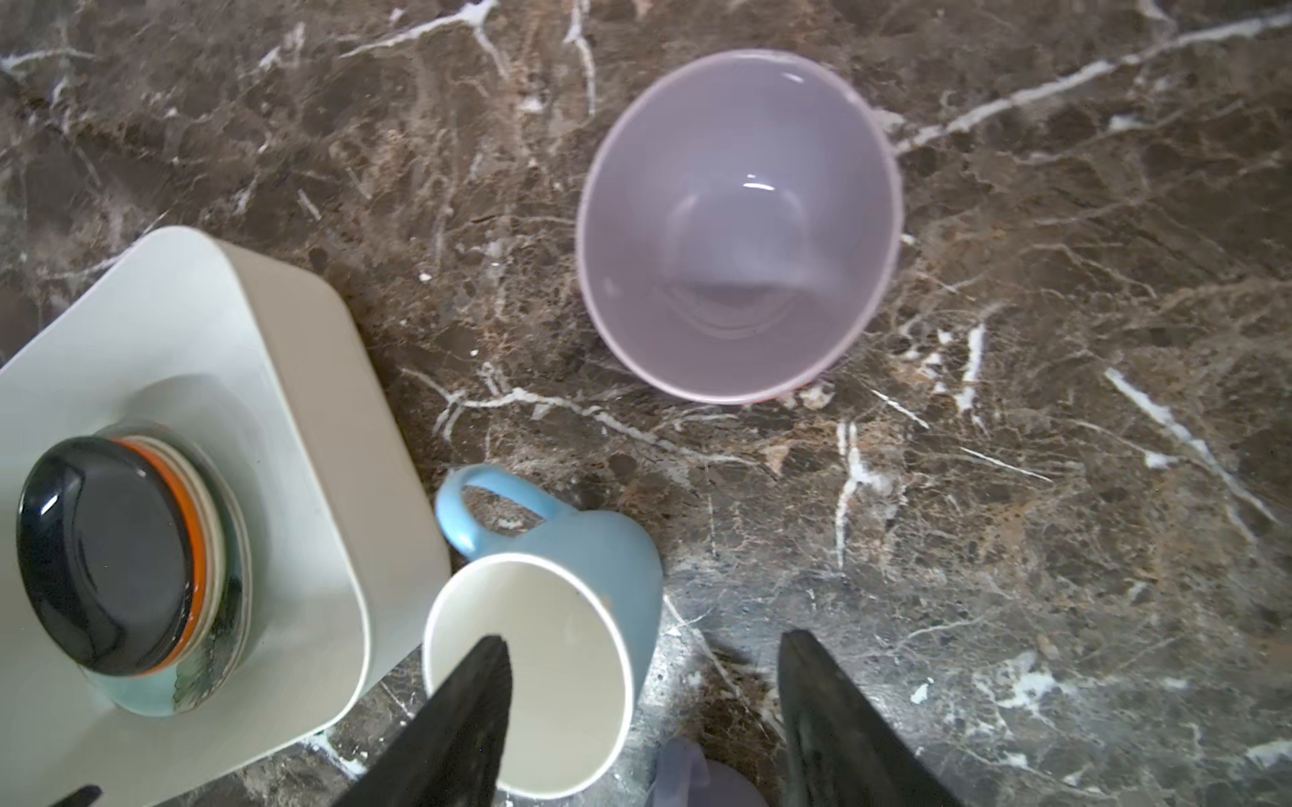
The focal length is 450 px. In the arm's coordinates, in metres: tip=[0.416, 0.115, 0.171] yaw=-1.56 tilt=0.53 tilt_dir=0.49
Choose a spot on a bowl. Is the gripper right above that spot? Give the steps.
Bowl: at (737, 222)
Going straight down, the gripper lands at: (716, 497)
Offset right in the picture ~ 0.013 m
Offset up in the picture ~ 0.126 m
Picture right, in the arm's axes = (cos(yaw), sin(yaw)) = (cos(-1.56), sin(-1.56)) = (0.011, -1.000)
Picture up, in the arm's axes = (-sin(yaw), cos(yaw)) = (1.000, 0.011)
Move = offset right * picture right + offset up * picture up = 0.013 * (0.011, -1.000) + 0.126 * (1.000, 0.011) = (0.126, -0.012) m
Goal = tip + move = (0.416, 0.115) + (0.126, -0.012) = (0.542, 0.103) m
Distance to move = sqrt(0.126**2 + (-0.012)**2) = 0.127 m
Lined up (within 0.02 m)? 0.127 >= 0.02, so no
